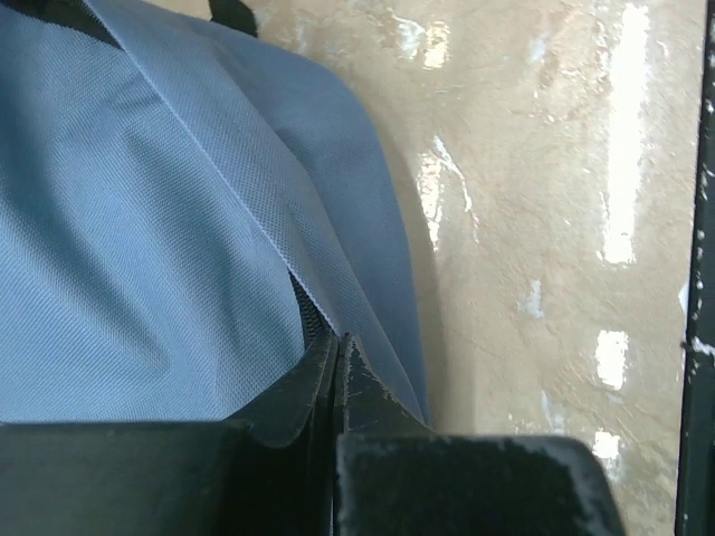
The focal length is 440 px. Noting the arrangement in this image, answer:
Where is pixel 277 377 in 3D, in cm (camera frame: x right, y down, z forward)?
(-2.7, 3.3, 13.6)

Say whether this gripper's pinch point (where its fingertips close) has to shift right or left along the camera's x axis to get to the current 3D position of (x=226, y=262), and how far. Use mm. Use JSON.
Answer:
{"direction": "left", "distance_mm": 36}

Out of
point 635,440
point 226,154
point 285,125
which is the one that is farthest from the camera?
point 635,440

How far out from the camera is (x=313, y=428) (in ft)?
0.240

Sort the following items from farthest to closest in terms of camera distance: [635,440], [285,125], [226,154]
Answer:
[635,440], [285,125], [226,154]

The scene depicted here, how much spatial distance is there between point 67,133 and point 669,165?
249 millimetres

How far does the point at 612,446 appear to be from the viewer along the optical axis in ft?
0.706

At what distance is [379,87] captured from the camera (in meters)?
0.250

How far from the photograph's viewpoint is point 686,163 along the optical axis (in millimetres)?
202

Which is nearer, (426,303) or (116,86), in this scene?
(116,86)

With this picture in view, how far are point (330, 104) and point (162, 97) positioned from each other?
97mm

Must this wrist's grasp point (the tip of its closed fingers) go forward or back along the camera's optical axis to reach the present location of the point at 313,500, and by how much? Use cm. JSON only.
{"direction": "back", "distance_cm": 8.5}

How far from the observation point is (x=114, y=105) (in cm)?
13.9

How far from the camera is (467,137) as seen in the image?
23.5 cm

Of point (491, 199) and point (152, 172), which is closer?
point (152, 172)

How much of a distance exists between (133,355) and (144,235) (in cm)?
3.9

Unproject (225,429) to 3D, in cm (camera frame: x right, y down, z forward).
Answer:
(-1.1, 1.3, 3.5)

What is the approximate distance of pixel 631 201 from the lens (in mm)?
210

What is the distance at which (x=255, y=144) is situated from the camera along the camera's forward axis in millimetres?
137

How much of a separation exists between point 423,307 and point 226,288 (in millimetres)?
134

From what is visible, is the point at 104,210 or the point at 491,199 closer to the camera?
the point at 104,210

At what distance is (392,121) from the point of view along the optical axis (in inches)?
9.76

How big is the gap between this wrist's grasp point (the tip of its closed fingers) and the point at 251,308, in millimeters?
32

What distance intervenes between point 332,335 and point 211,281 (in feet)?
0.135

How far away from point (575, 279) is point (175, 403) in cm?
19.0

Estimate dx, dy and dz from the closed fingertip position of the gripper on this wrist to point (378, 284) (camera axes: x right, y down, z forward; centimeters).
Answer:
(1.4, -1.9, 3.5)

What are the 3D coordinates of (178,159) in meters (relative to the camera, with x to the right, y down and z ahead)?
(-0.060, -0.036, 0.138)
